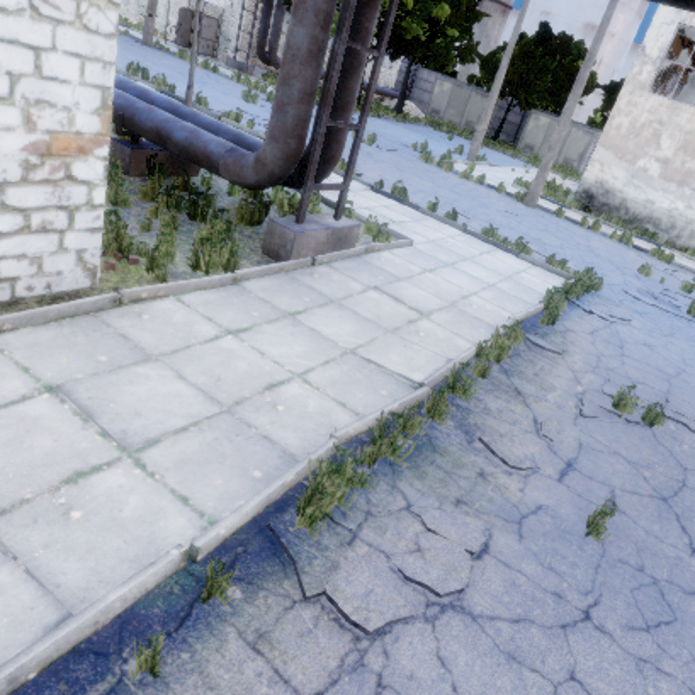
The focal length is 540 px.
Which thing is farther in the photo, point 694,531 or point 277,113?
point 277,113

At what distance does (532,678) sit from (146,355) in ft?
14.3

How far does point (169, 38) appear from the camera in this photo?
36617mm

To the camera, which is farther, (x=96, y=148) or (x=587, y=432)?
(x=587, y=432)

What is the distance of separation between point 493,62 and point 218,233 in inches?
1564

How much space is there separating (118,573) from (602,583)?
3.69 meters

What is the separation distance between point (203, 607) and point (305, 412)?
2.24 metres

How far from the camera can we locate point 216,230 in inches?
327

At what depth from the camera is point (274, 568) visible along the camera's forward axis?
12.7 ft

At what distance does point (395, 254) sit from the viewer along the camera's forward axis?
1067cm

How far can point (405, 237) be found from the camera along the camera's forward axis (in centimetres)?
1154

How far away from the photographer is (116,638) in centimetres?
326

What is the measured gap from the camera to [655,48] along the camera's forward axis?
20.2 metres

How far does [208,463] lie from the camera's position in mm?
4584

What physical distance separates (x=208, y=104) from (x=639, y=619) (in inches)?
746

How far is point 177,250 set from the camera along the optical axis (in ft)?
26.4

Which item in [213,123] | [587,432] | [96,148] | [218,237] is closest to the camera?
[96,148]

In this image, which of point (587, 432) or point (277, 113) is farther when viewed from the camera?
point (277, 113)

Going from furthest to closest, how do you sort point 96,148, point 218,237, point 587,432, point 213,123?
point 213,123 > point 218,237 > point 587,432 > point 96,148

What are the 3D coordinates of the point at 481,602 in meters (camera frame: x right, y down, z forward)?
(1.01, 1.88, 4.00)

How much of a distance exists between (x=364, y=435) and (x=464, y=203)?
1379 cm

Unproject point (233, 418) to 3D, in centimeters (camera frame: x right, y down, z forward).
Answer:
(-100, 64, 514)

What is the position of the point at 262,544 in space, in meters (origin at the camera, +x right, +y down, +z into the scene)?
(-0.58, 1.39, 4.02)
